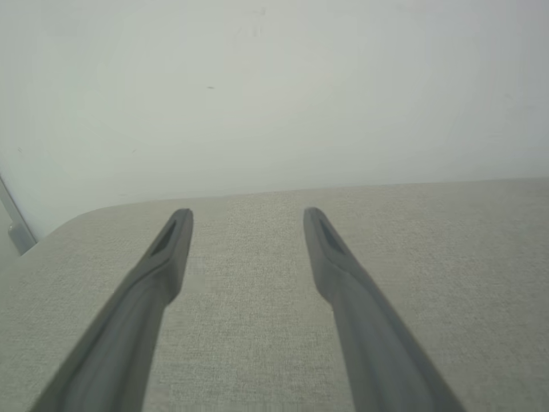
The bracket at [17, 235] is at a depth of 29 inches.
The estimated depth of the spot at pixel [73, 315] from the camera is 10 inches.
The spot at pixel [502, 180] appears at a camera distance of 17 inches.
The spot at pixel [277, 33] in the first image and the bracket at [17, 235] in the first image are 34 inches apart.
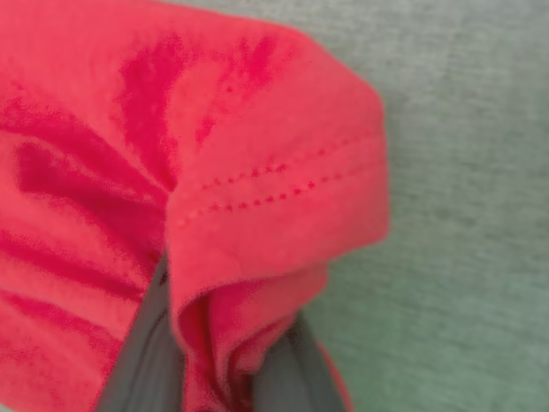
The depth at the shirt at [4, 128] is 5 inches.
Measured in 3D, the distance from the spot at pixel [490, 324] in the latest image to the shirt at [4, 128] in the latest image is 6 inches.
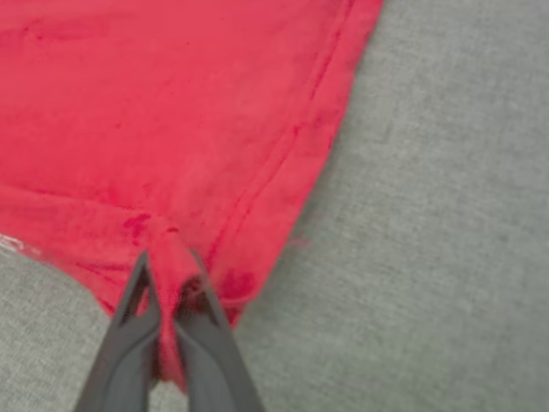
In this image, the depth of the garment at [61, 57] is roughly 7 inches.
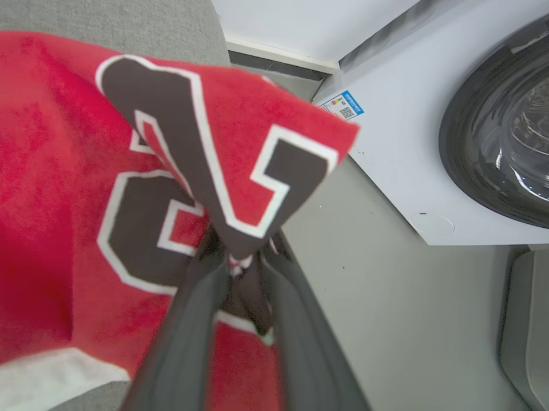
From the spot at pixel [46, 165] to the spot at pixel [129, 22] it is 4 inches.
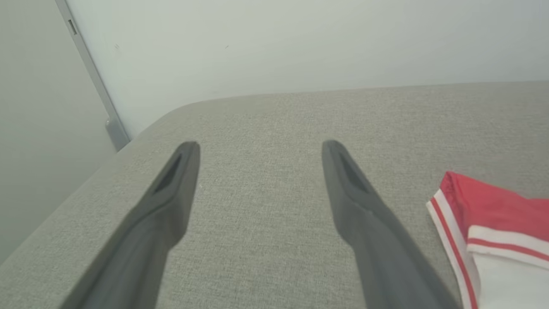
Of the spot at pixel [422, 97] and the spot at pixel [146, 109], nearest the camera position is the spot at pixel [422, 97].
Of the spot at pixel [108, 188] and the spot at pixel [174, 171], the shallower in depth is the spot at pixel [174, 171].
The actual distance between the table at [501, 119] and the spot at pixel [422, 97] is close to 4 inches.
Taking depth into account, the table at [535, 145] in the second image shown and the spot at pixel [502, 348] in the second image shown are 2 inches apart.
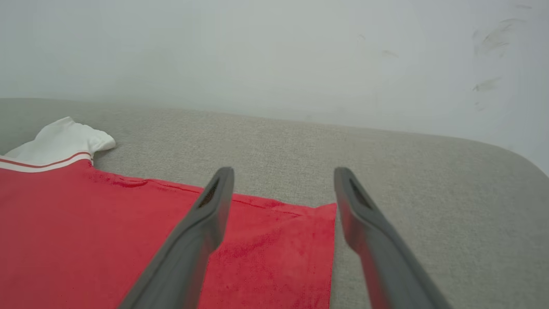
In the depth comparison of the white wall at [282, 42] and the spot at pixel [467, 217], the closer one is the spot at pixel [467, 217].
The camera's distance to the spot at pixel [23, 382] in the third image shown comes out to 5 inches.
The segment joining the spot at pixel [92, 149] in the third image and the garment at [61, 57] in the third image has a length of 2 inches.
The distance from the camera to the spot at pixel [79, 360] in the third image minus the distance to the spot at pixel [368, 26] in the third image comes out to -3 inches.
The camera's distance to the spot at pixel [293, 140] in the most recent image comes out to 14 inches.
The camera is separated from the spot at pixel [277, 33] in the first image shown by 20 inches.
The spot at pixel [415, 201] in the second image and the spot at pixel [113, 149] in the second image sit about 3 inches from each other.
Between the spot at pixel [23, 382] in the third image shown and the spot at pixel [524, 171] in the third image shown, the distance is 7 inches.
